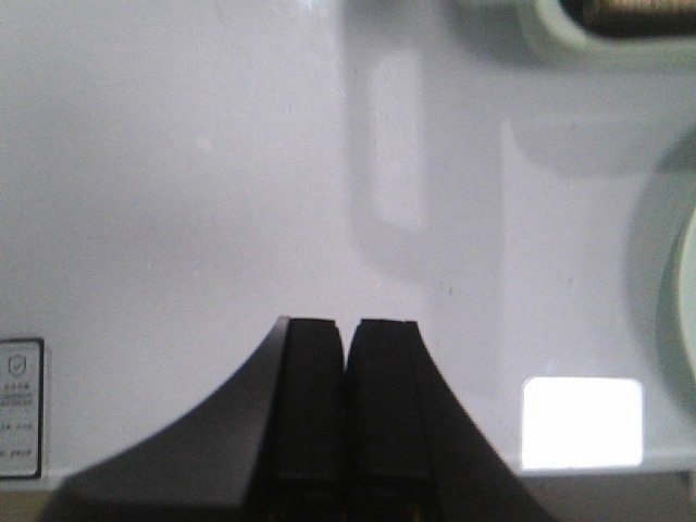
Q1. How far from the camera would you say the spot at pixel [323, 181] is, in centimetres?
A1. About 28.8 cm

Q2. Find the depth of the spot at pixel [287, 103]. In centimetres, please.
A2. About 29.0 cm

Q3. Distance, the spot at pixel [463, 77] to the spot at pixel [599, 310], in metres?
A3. About 0.143 m

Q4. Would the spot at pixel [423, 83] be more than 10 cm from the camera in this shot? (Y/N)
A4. Y

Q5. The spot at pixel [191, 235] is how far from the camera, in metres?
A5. About 0.286 m

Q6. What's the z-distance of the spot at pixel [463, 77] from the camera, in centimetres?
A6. About 29.0 cm

